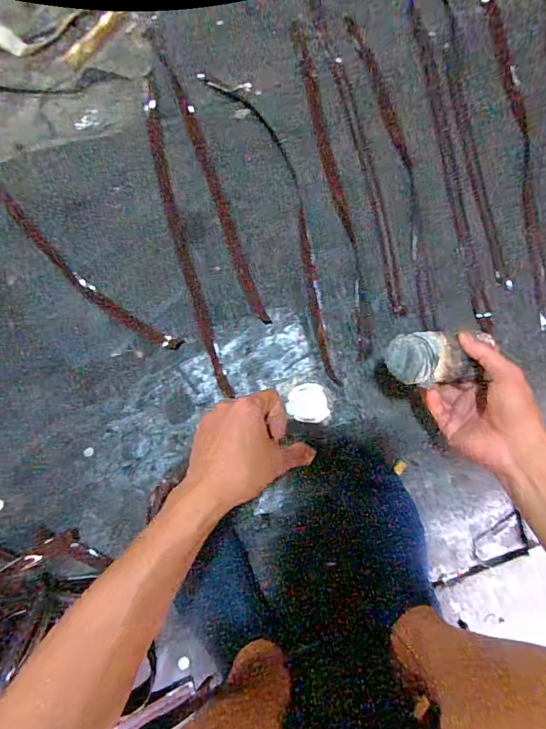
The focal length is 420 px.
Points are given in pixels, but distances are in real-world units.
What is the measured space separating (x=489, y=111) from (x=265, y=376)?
1.468 feet

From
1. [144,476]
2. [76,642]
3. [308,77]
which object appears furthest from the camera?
[308,77]

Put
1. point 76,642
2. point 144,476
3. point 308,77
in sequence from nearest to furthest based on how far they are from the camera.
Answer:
point 76,642 < point 144,476 < point 308,77

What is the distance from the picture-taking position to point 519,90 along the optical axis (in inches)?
21.38

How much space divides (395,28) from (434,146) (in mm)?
181

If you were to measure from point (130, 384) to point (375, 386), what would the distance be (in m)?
0.312

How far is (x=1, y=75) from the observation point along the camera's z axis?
0.615 metres

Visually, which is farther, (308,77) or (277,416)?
(308,77)

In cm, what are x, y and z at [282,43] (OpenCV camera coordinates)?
(1.4, -45.2, 59.7)

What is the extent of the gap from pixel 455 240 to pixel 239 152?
0.314m

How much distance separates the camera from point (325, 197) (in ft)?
1.857

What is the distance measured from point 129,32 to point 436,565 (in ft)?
2.776

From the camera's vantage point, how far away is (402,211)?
0.561m

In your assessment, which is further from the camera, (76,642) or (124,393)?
(124,393)

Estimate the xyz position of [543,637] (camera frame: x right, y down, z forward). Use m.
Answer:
(0.305, 0.307, 0.478)

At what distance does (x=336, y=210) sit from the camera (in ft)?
1.849

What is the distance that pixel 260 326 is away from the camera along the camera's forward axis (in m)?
0.548

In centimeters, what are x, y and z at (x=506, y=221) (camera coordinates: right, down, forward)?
(30.2, -18.5, 54.8)

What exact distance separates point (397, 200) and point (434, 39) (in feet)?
0.754

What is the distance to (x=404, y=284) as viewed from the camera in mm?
548

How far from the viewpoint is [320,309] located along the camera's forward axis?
55.1 cm

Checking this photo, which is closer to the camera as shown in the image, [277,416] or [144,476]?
[277,416]

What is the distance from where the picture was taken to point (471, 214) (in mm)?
553
